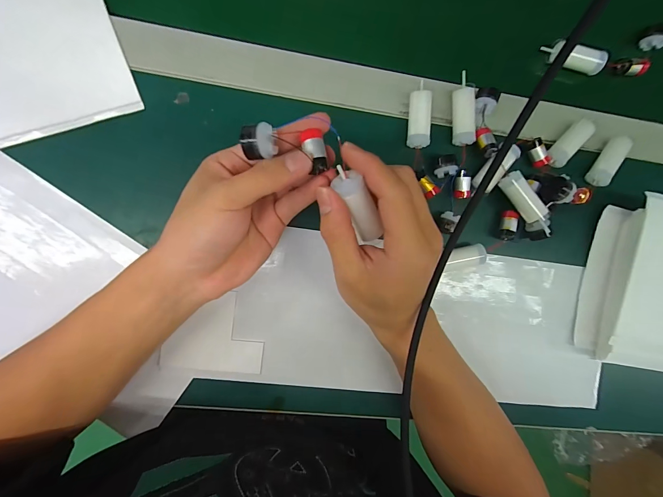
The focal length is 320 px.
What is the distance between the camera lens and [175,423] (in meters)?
0.295

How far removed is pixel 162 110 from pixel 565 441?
4.950ft

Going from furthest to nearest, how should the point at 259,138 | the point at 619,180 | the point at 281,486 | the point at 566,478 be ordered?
1. the point at 566,478
2. the point at 619,180
3. the point at 281,486
4. the point at 259,138

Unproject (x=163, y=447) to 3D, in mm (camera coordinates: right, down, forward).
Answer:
(-133, 158, 254)

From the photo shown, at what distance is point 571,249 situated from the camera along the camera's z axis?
0.362 meters

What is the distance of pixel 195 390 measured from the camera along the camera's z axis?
29.7 cm

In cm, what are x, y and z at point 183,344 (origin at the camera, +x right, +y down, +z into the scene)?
(-13.5, 8.8, 29.4)

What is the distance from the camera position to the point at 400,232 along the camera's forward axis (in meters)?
0.186

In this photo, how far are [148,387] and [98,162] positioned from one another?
20.4 cm

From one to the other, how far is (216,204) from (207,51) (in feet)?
0.570

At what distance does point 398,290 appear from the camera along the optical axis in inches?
7.76

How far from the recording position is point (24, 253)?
274 mm

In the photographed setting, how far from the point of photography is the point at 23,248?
0.900ft

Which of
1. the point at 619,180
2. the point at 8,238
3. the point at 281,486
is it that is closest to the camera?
the point at 281,486

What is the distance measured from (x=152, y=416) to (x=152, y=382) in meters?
0.032

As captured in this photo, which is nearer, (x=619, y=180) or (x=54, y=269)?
(x=54, y=269)

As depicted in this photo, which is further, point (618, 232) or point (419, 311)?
point (618, 232)

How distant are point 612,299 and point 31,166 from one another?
55.3 cm

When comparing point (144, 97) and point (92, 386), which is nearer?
point (92, 386)

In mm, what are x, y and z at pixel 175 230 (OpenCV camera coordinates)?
(-99, -12, 204)

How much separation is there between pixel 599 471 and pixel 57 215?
66.08 inches

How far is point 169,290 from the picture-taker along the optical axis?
21.3 cm

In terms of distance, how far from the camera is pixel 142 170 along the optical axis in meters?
0.285
